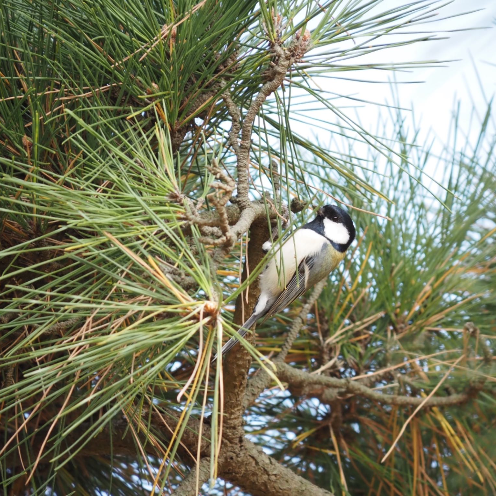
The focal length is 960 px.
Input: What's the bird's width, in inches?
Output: Maybe 1.7 inches.
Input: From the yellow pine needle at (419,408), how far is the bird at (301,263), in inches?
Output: It's about 5.0 inches.
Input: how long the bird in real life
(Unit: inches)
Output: About 5.4 inches, I think.
